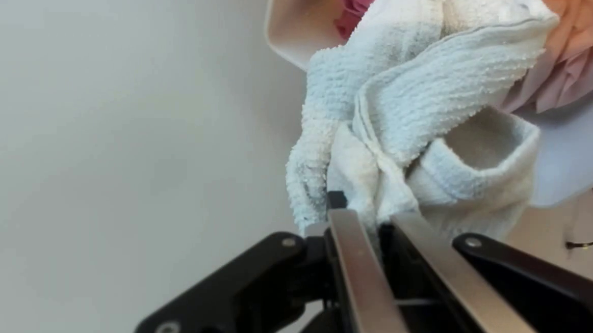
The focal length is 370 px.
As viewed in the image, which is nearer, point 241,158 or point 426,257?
point 426,257

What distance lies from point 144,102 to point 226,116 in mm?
99

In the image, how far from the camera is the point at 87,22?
17.36 inches

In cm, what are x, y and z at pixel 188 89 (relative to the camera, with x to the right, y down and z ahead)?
(-13.4, -9.5, 46.1)

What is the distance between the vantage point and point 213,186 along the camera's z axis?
453mm

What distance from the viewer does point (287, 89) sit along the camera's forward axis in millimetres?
492

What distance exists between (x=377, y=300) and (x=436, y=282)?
0.72 inches

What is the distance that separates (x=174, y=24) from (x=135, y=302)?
33.8 centimetres

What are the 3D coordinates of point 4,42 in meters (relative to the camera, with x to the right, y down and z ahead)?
(-0.330, -0.141, 0.415)

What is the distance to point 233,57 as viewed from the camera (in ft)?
1.575

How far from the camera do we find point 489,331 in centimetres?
7.5

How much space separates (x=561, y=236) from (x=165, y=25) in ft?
2.166

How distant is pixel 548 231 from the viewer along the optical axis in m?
0.594

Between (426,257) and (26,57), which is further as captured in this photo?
(26,57)

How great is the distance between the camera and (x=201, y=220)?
0.446 metres

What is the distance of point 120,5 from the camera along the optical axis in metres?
0.454

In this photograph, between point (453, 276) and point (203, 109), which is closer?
point (453, 276)

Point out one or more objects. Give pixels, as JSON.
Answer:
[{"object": "towel", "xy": [407, 97]}]
